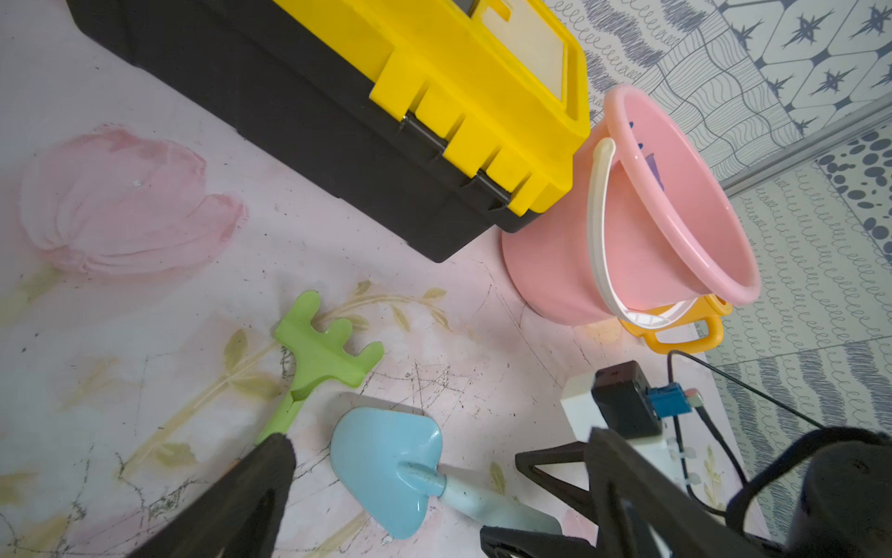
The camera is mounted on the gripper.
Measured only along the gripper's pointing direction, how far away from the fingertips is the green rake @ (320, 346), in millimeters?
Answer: approximately 116mm
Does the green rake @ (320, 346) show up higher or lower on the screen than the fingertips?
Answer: higher
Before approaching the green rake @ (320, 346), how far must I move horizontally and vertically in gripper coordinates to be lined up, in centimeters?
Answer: 8.6cm to the left, 5.8cm down
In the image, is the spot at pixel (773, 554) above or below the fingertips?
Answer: below
